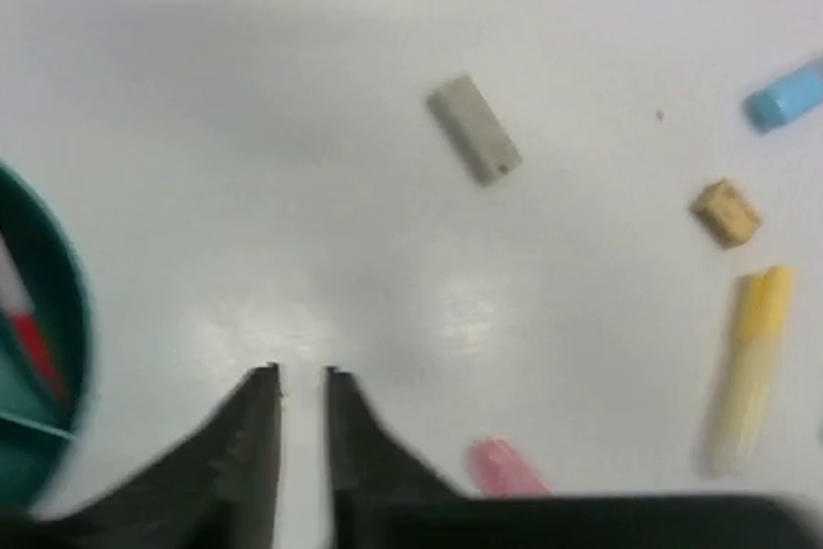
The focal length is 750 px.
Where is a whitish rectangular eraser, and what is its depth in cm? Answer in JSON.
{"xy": [462, 109], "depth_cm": 38.4}
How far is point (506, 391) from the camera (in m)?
0.366
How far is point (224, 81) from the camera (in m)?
0.353
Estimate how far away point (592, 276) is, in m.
0.392
